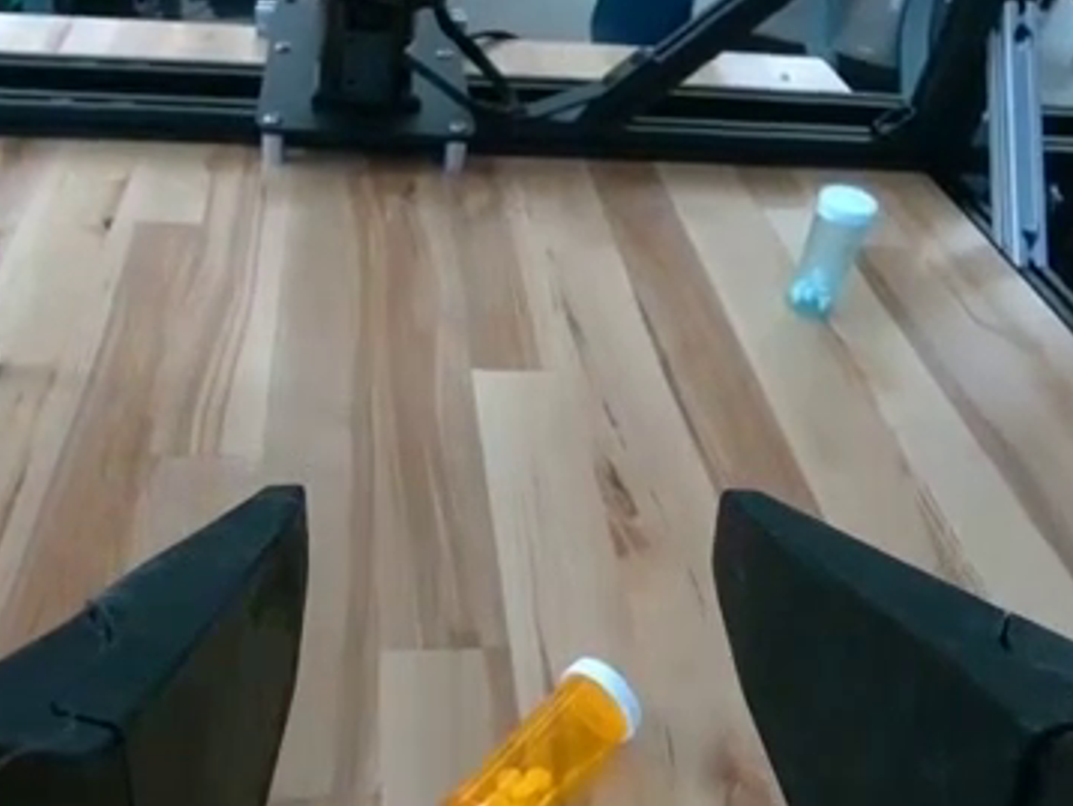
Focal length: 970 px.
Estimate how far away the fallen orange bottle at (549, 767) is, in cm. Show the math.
True span ~ 2.8 cm
Endpoints: (510, 731), (580, 796)
Span in the image = sqrt((580 - 510)**2 + (796 - 731)**2) = 96 px
Distance = focal length * true span / span in the image = 970 * 2.8 / 96 = 28.3 cm
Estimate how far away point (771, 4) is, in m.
0.544
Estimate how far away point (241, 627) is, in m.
0.078
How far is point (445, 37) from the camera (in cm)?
60.2
